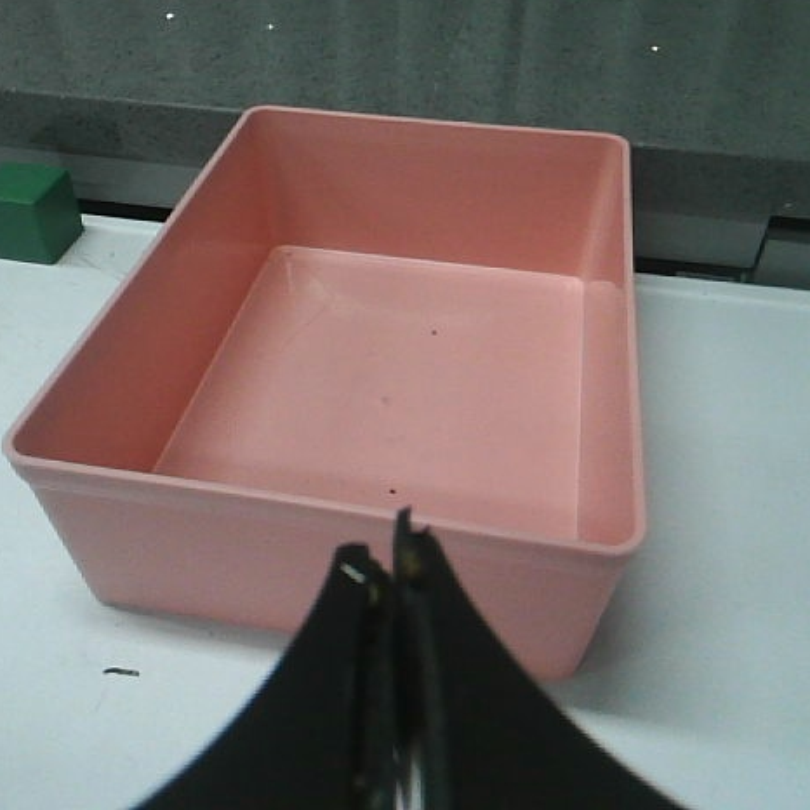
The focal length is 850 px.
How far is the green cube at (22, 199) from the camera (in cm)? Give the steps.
Actual size ≈ 7.2 cm
Edges: (11, 163), (42, 263)
Apparent size = sqrt((42 - 11)^2 + (263 - 163)^2) = 105 px
Distance from the camera = focal length * actual size / apparent size = 850 * 7.2 / 105 = 58.3 cm
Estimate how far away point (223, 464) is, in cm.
45.0
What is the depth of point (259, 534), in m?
0.324
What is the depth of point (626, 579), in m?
0.401
